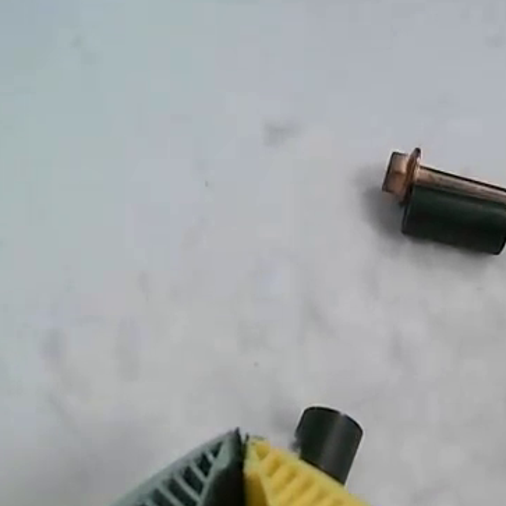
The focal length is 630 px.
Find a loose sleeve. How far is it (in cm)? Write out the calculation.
Position in the image: (326, 441)
Edges: (295, 429), (356, 454)
Apparent size = √((356 - 295)² + (454 - 429)²) = 66 px
Actual size ≈ 1.7 cm
Depth = focal length × actual size / apparent size = 630 × 1.7 / 66 = 16.2 cm
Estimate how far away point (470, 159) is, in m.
0.223
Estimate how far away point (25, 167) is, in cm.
22.0
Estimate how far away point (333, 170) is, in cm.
22.0
